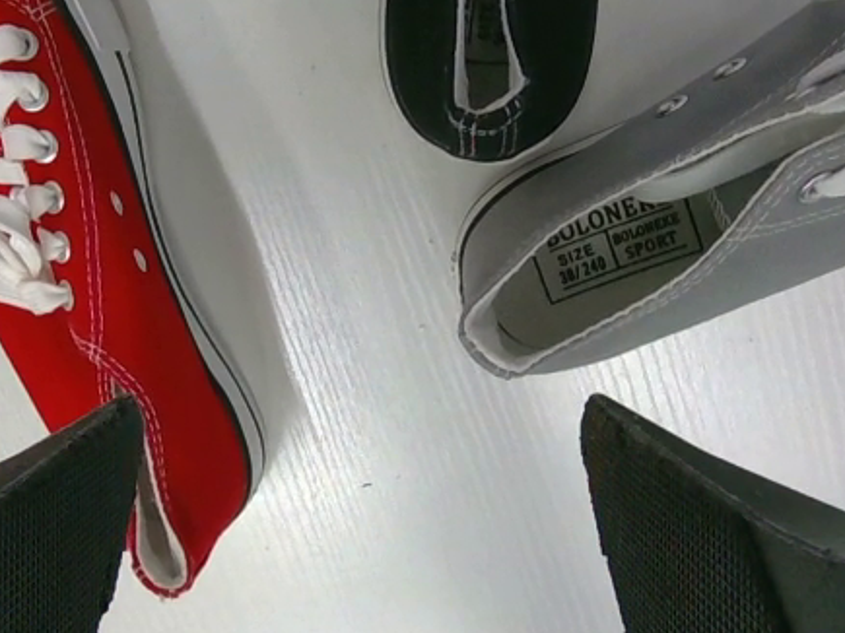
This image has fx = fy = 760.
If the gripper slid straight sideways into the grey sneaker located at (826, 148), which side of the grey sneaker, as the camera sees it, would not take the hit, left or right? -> Right
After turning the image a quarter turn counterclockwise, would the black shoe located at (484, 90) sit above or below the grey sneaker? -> Below
